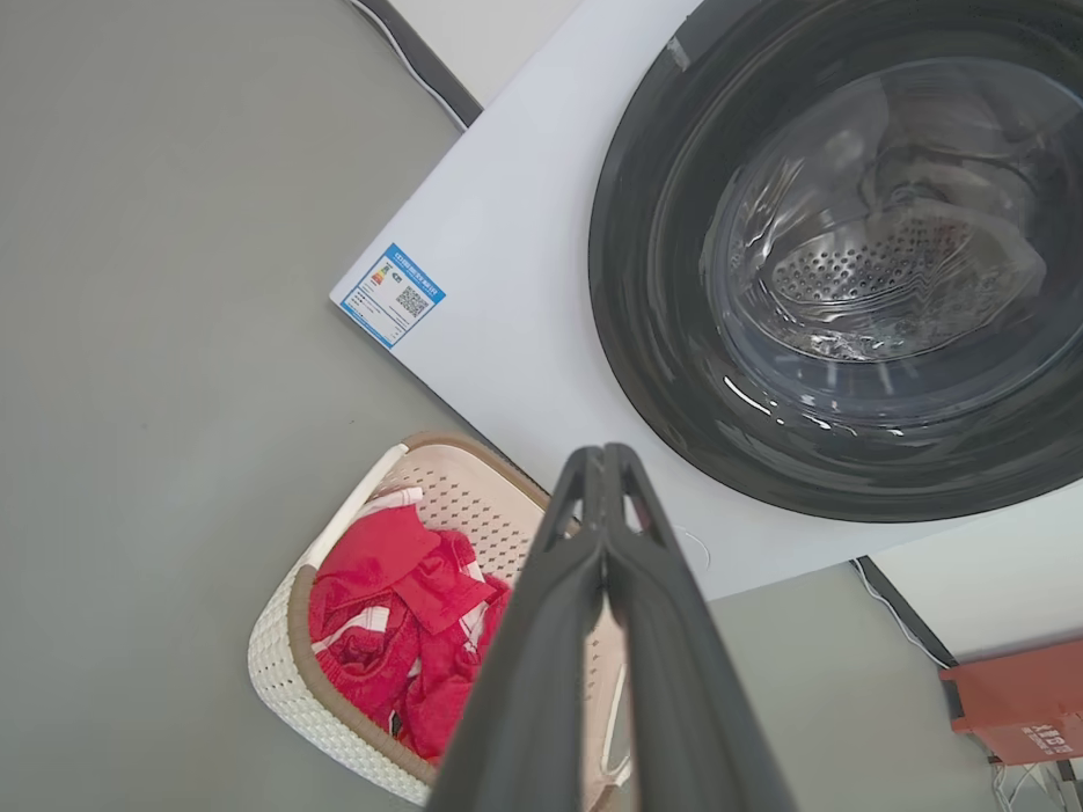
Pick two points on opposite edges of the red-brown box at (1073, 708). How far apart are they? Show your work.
Actual span ≈ 32.9 cm
Opposite edges: (1064, 642), (1081, 756)
Apparent span = √((1081 - 1064)² + (756 - 642)²) = 115 px
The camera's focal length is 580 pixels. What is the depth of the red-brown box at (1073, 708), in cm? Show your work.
Distance = focal length · actual span / apparent span = 580 · 32.9 / 115 = 165.9 cm
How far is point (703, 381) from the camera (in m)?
0.546
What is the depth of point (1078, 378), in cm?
46.4
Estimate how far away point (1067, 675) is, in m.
1.551
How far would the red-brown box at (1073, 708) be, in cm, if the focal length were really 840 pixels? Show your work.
Distance = focal length · actual span / apparent span = 840 · 32.9 / 115 = 240.3 cm
